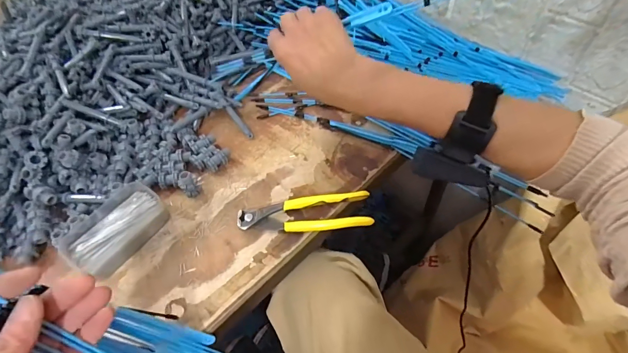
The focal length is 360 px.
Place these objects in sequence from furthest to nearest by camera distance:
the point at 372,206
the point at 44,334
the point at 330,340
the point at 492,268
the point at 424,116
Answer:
the point at 372,206 → the point at 492,268 → the point at 330,340 → the point at 424,116 → the point at 44,334

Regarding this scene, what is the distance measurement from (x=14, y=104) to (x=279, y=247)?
0.422m

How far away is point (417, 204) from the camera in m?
1.112

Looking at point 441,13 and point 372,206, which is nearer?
point 441,13

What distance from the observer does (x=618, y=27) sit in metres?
0.506

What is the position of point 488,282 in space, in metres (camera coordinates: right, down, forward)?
(0.333, 0.202, 0.683)

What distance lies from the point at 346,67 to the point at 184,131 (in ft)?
1.000

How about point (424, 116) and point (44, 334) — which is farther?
point (424, 116)

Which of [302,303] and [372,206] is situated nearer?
[302,303]

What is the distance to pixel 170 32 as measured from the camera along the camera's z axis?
627 mm

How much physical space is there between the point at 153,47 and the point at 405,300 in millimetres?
725

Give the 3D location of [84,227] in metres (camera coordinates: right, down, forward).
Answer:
(-0.285, 0.063, 0.447)

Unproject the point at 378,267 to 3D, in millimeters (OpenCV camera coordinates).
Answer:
(186, 264, 1039)

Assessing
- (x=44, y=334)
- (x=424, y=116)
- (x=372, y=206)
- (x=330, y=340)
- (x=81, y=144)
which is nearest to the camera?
(x=44, y=334)

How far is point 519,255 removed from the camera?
633mm

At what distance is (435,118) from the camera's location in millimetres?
323

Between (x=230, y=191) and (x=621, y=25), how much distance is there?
23.35 inches

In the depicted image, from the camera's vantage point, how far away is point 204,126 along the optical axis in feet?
1.888

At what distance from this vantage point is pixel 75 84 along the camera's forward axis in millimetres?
555

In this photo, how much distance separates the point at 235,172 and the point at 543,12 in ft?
1.752

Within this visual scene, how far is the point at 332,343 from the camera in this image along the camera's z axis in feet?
1.434

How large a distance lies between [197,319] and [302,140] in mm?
281

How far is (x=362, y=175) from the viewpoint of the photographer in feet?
1.623
